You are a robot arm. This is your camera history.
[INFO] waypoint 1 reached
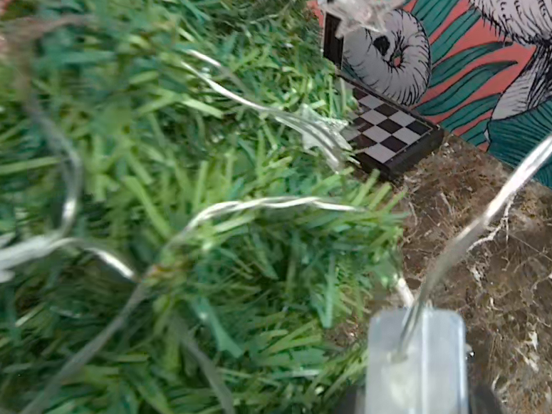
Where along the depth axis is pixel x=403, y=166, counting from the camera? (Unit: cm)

65.1 cm

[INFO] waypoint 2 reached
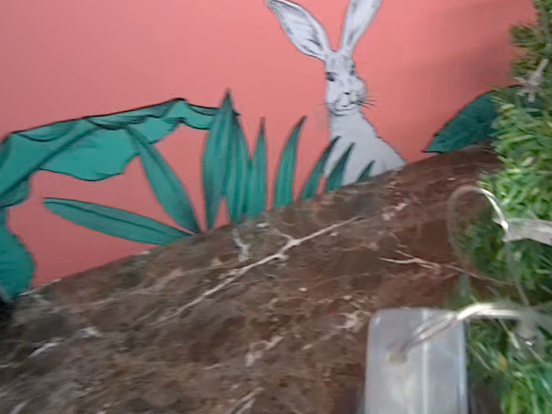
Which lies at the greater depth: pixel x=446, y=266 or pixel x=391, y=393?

Pixel x=446, y=266

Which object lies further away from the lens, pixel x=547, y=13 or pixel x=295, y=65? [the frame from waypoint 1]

Pixel x=547, y=13

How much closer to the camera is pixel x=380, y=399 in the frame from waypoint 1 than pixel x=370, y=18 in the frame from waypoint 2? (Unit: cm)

58.1 cm

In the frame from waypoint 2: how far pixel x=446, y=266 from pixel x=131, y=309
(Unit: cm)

39.8 cm

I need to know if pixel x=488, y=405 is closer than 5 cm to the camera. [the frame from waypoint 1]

No

